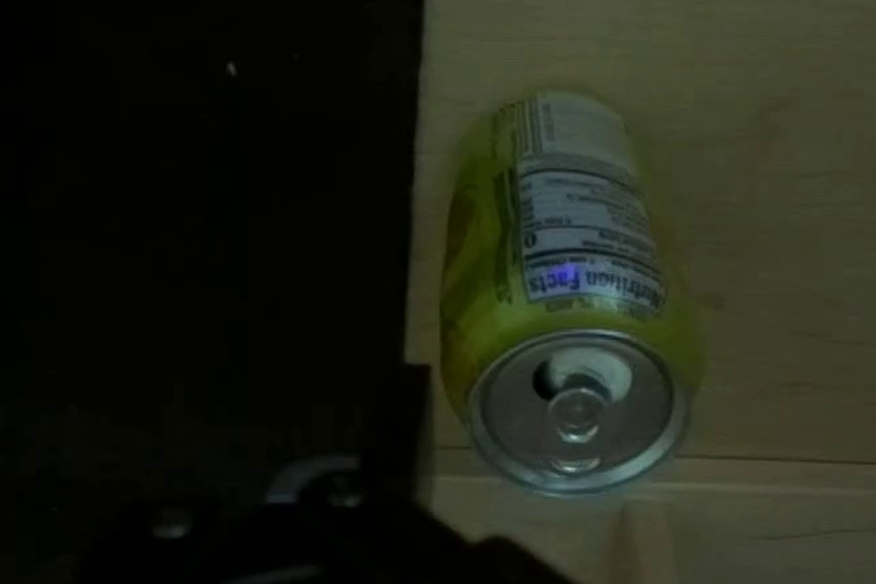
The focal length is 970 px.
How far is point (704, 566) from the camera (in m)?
0.425
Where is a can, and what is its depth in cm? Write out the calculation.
Location: (568, 319)
Opposite edges: (441, 339), (665, 257)
Size in the image = sqrt((665 - 441)^2 + (339 - 257)^2) = 239 px
True size ≈ 6.0 cm
Distance = focal length * true size / size in the image = 970 * 6.0 / 239 = 24.4 cm
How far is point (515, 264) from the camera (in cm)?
23.5
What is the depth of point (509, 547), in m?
0.098
